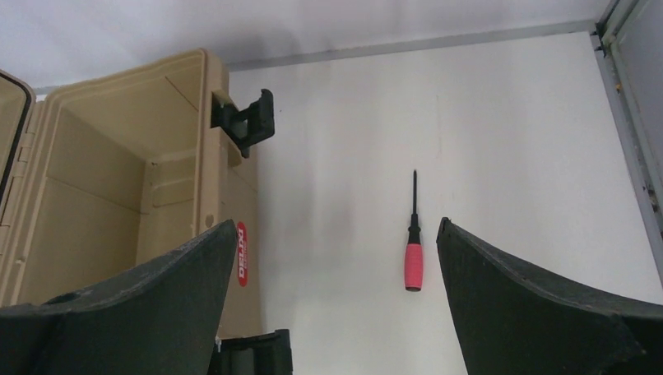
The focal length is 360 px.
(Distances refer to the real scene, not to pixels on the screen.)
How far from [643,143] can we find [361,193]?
37.7 cm

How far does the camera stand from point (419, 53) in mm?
563

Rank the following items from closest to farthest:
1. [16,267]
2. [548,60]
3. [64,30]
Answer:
[16,267], [548,60], [64,30]

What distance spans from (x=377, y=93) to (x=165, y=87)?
29.8 centimetres

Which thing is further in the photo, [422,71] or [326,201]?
[422,71]

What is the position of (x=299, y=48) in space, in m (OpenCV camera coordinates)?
(-0.056, -0.240, 0.617)

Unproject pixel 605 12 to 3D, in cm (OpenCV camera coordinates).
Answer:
(40.6, -25.8, 51.0)

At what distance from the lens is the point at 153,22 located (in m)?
0.585

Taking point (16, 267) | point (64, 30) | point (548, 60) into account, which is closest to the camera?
point (16, 267)

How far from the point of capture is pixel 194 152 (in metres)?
0.576

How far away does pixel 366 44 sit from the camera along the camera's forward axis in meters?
0.595

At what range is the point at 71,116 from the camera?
18.42 inches

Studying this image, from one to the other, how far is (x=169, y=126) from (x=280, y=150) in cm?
16.3

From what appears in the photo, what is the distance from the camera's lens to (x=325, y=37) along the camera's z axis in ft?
1.941

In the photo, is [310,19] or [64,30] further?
[64,30]

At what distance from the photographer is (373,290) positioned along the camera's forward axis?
43.8 cm

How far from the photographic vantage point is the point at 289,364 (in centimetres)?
29.1

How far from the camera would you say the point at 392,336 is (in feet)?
1.355

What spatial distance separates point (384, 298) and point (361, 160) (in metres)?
0.194

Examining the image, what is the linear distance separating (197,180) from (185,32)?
0.376 m

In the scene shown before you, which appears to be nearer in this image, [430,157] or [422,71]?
[430,157]

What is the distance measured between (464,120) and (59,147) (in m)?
0.529

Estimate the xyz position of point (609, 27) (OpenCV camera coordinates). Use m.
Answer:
(0.410, -0.235, 0.507)
